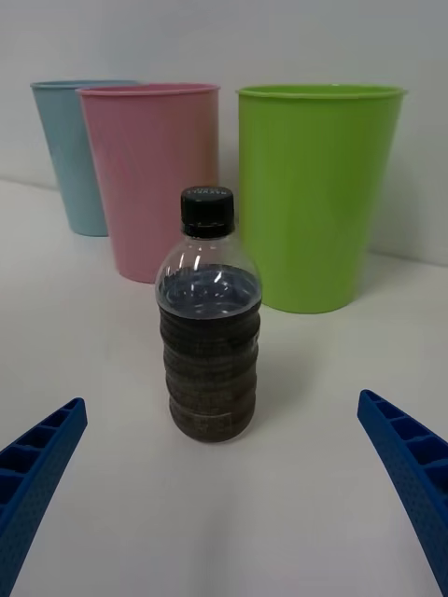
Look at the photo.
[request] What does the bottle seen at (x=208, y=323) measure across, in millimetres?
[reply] 63
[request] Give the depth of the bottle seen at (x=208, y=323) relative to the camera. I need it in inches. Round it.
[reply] 9
